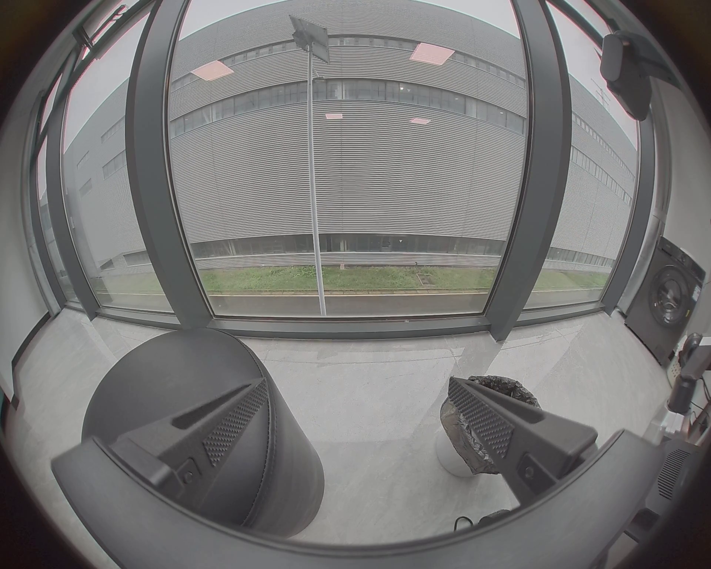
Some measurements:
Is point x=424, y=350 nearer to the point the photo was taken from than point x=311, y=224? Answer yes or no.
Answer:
No
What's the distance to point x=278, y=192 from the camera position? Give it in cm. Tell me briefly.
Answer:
59.8 cm from the camera.
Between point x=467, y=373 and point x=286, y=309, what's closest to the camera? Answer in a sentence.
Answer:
That would be point x=467, y=373.
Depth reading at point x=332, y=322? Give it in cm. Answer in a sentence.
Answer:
It's about 85.2 cm away.
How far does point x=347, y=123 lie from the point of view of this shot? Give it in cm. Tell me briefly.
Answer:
Approximately 49.8 cm.
